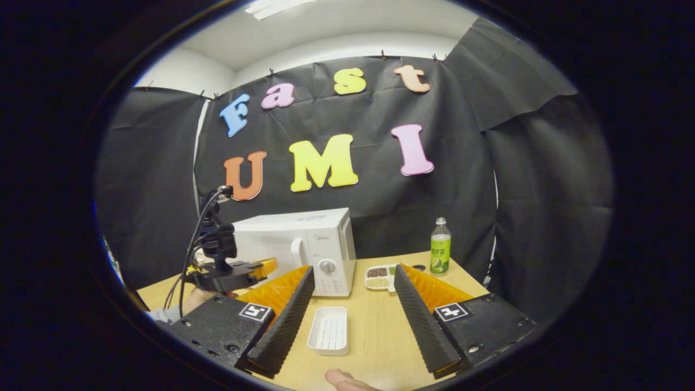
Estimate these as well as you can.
- nearer the camera? the food dish @ (378, 276) or the green bottle @ (440, 254)
- The green bottle
- Camera distance of point (455, 106)?
- 29 inches
- What's nearer the camera in this picture, point (406, 300) or point (224, 284)?
- Point (406, 300)
- Can you measure point (455, 106) to the green bottle @ (440, 254)?
- 36 inches
- Report the depth value at point (472, 260).
- 29 inches
- I need to know: is point (287, 252) over 40 inches from the camera?
- No
- What's the z-distance of point (387, 110) from the camera?
- 31 inches
- Give the 3D distance separating the food dish @ (378, 276) and point (406, 300).
- 18 inches
